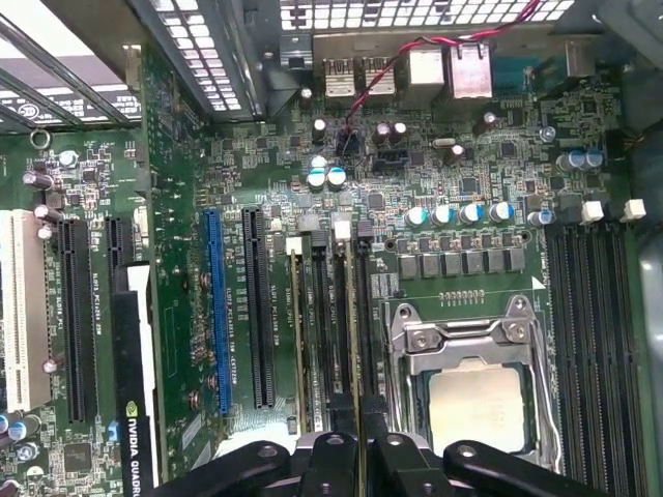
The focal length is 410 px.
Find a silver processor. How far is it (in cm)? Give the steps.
Location: (479, 406)
Edges: (428, 408), (524, 403)
Size in pixels = √((524 − 428)² + (408 − 403)²) = 96 px
Real size ≈ 4.4 cm
Distance = focal length × real size ÷ size in pixels = 410 × 4.4 ÷ 96 = 18.8 cm
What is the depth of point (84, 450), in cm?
18.4
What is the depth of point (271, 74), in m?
0.182
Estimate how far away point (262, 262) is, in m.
0.190
